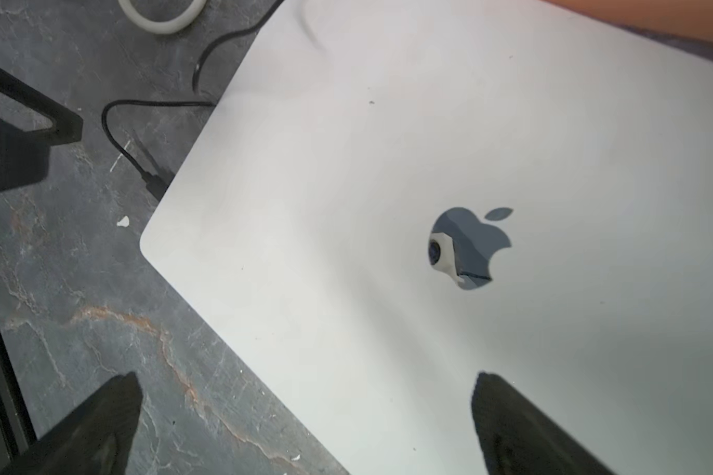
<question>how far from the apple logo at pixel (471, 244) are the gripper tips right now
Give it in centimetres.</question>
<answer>9.5 centimetres</answer>
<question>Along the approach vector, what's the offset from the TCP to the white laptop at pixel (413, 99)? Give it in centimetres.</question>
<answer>10.7 centimetres</answer>
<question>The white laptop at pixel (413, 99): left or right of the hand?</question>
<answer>right</answer>
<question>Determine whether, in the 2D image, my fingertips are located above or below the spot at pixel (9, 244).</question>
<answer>below</answer>
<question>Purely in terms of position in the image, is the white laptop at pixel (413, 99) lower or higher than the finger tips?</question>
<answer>higher</answer>
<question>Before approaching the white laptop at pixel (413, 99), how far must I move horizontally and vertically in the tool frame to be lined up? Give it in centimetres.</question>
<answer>right 5.0 centimetres / up 5.0 centimetres</answer>
